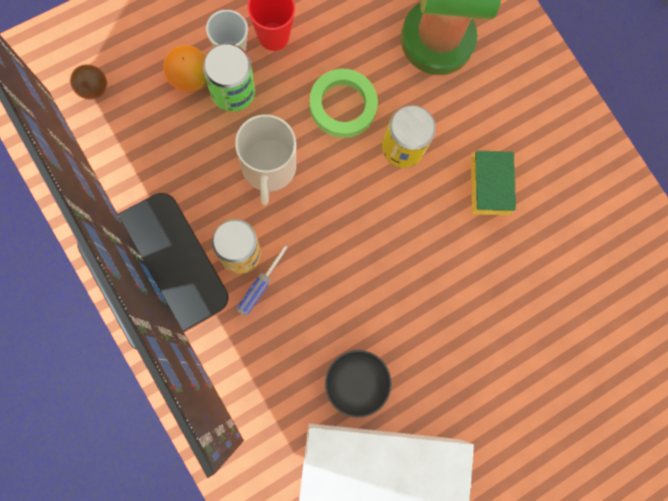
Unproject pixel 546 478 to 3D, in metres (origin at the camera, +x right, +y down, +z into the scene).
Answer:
(0.344, 0.370, 1.154)

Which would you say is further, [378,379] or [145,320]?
[378,379]

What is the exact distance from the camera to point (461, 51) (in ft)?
4.06

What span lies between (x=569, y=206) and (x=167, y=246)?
2.234ft

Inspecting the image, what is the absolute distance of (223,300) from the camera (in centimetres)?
117.0

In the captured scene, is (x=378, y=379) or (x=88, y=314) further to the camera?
(x=88, y=314)

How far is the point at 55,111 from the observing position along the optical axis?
3.444 ft

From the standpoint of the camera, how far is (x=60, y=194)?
0.72 meters

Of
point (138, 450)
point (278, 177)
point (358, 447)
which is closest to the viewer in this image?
point (358, 447)

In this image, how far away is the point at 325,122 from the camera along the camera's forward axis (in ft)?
3.99

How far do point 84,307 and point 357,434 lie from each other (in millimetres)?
1149

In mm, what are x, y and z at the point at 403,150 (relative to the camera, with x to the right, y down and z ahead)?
(110, -158, 1143)

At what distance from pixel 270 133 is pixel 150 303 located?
408 mm

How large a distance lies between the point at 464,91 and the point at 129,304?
2.468 ft

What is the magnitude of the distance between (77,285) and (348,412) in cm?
110.7

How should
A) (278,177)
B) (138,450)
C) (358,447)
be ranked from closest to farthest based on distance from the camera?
(358,447) < (278,177) < (138,450)

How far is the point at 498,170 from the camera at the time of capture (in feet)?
3.94

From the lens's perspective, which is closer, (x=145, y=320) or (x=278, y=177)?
(x=145, y=320)

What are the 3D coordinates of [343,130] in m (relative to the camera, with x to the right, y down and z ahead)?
(0.016, -0.201, 1.214)

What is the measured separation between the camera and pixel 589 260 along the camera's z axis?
1.22 meters

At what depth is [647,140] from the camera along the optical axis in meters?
2.13

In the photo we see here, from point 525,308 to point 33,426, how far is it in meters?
1.35

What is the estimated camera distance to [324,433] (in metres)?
1.06
